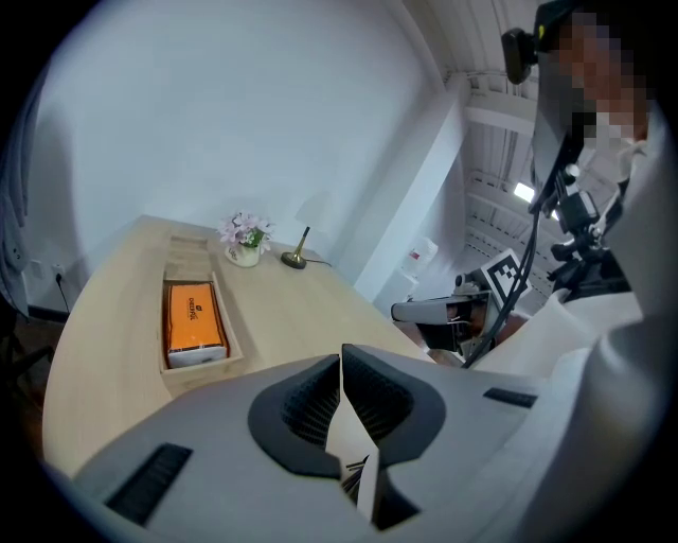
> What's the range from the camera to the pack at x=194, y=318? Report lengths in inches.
7.6 inches
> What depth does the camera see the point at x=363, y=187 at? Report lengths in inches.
43.3 inches
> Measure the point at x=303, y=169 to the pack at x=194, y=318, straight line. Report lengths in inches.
33.6 inches
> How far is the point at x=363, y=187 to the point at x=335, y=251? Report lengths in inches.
21.4 inches
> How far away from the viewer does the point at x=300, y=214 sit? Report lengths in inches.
26.0 inches
